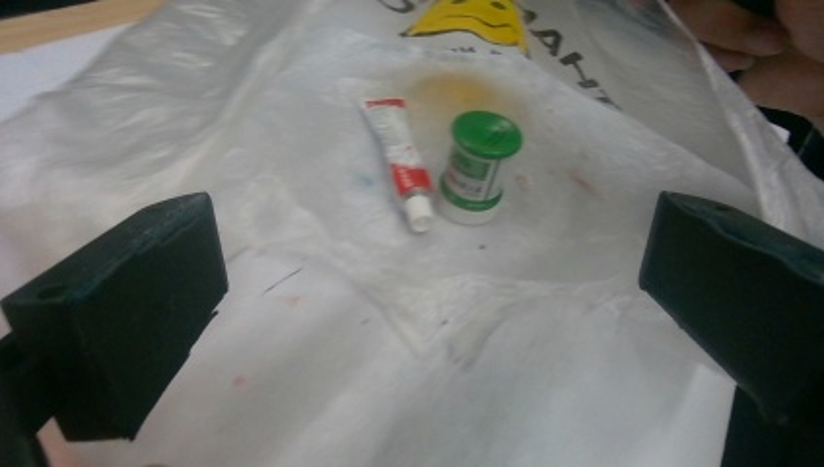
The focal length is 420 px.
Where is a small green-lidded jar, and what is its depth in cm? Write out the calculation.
Pixel: (488, 139)
Endpoints: (467, 224), (491, 114)
Size in the image = √((491 - 467)² + (224 - 114)²) = 113 px
Actual size ≈ 6.4 cm
Depth = focal length · actual size / size in the image = 420 · 6.4 / 113 = 23.8 cm
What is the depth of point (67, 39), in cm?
32.2
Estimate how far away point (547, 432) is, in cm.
18.1
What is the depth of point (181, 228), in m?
0.071
